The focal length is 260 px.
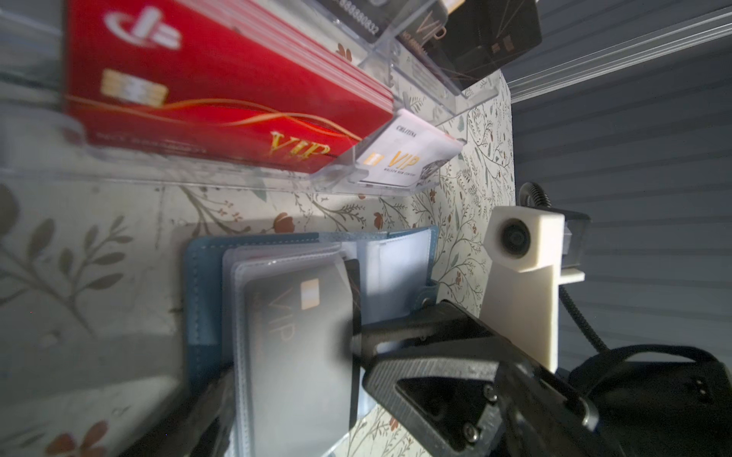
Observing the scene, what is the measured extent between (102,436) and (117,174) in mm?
72

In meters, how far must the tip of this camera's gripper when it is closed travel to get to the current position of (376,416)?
0.10

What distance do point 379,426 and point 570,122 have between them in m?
0.74

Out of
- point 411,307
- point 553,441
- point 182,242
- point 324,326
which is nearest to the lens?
point 553,441

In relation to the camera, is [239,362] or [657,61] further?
[657,61]

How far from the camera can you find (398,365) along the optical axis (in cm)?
11.8

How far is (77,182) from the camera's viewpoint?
7.2 centimetres

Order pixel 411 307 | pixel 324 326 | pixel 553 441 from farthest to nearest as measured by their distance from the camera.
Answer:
pixel 411 307 → pixel 324 326 → pixel 553 441

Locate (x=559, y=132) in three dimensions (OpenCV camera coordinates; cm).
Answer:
(47.1, -22.0, 62.6)

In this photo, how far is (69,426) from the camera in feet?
0.23

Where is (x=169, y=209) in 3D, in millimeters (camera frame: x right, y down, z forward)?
(-68, -6, 89)

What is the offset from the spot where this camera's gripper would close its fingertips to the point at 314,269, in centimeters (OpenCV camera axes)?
(-2.2, -3.4, 1.6)

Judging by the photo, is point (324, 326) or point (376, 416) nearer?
point (324, 326)

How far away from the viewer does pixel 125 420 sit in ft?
0.26

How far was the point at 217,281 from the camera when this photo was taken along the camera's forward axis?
9.5 cm

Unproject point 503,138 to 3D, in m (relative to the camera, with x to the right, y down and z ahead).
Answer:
(0.294, -0.181, 0.552)

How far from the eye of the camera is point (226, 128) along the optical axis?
0.270 ft

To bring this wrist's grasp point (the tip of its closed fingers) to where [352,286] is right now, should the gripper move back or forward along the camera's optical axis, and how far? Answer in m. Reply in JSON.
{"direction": "forward", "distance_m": 0.033}

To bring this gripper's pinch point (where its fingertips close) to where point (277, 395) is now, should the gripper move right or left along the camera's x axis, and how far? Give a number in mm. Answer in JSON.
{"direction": "left", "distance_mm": 34}

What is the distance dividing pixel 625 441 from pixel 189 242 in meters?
0.25

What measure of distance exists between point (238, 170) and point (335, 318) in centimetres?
7.4

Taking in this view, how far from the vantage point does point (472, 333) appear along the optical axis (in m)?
0.16

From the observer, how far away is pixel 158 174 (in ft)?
0.28

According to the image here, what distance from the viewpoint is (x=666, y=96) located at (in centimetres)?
51.7

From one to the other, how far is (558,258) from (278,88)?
0.499 ft

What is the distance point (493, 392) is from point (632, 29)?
741 millimetres

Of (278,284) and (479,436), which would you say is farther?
(479,436)
